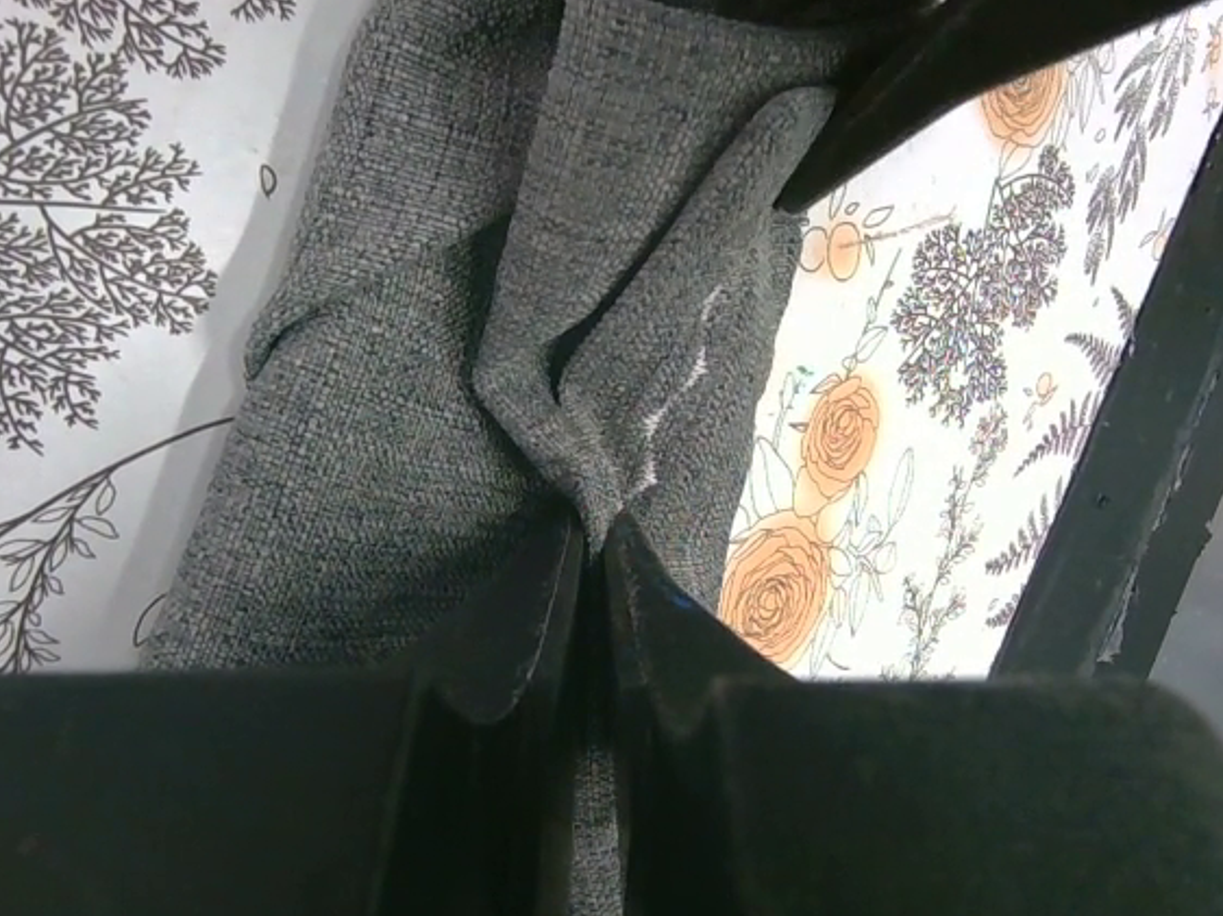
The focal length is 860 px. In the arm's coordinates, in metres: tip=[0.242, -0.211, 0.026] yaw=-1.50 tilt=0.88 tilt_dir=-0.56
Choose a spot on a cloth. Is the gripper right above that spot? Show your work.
Cloth: pixel (527, 303)
Spot straight below the gripper: (562, 514)
Gap right in the image ≈ -0.019 m
Gap up in the image ≈ 0.040 m
Image right, in the arm's axes = (cos(yaw), sin(yaw)) = (cos(-1.50), sin(-1.50)) = (0.071, -0.997)
Image up, in the arm's axes = (-sin(yaw), cos(yaw)) = (0.997, 0.071)
Move = gap right × image right + gap up × image up = -0.019 × (0.071, -0.997) + 0.040 × (0.997, 0.071) = (0.039, 0.022) m
Goal = tip + move = (0.242, -0.211) + (0.039, 0.022) = (0.281, -0.189) m
Distance to move = √(0.039² + 0.022²) = 0.045 m
Lined up (within 0.02 m)? 0.045 ≥ 0.02, so no
